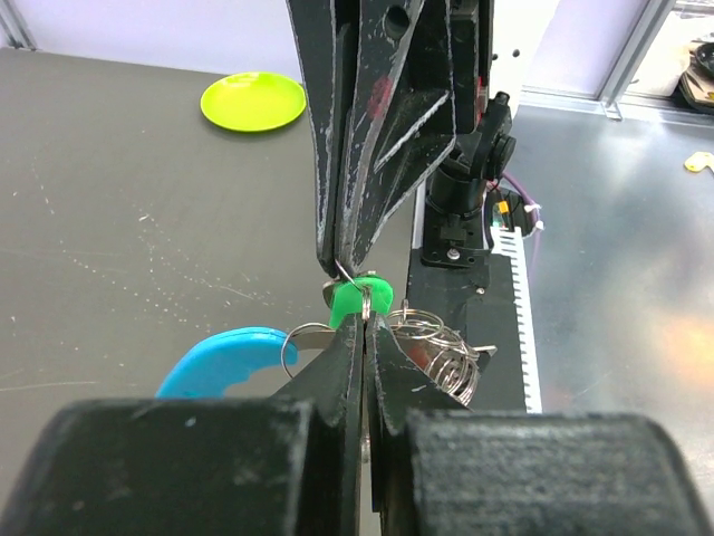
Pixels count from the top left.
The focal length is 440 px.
0.01 m — is the point at x=529, y=466 closer than that to the camera? True or false? -> False
Which sits in front relative to the camera, the point at x=286, y=494 or the point at x=544, y=68? -> point at x=286, y=494
How far does the point at x=609, y=55 lie from the point of view of this shot in m? Just the number. -> 0.666
am i right that the point at x=405, y=86 is further from camera than the point at x=388, y=377
True or false? -> True
How far back from the lens is the point at x=608, y=145 in m? Just the number. -> 0.639
